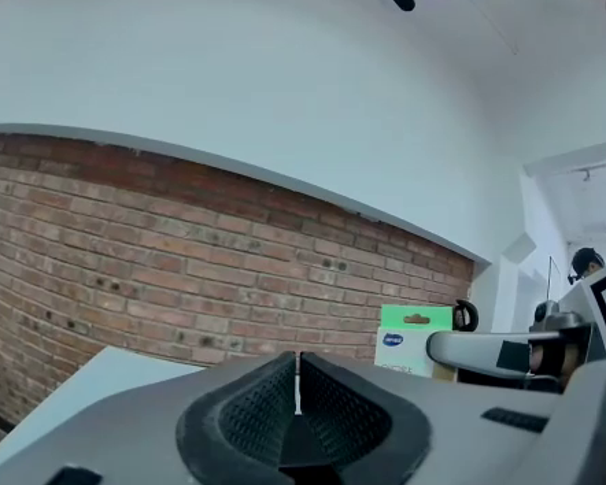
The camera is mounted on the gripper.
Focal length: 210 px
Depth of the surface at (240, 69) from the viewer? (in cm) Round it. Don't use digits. Fifty-eight centimetres.
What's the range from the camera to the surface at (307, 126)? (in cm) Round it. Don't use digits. Sixty-five centimetres.
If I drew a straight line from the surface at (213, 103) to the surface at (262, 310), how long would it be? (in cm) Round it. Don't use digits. Seventy centimetres.
